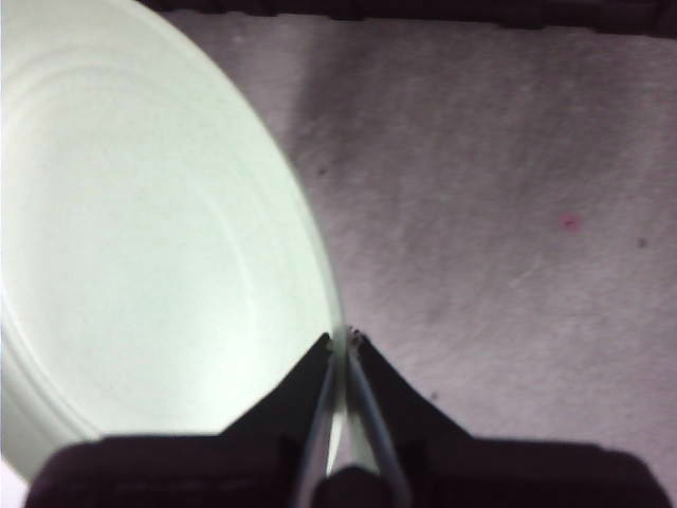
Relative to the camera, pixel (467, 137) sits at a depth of 29.3cm.
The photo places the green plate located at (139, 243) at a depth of 16.4cm.
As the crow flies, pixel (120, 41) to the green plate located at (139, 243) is 6.4cm.
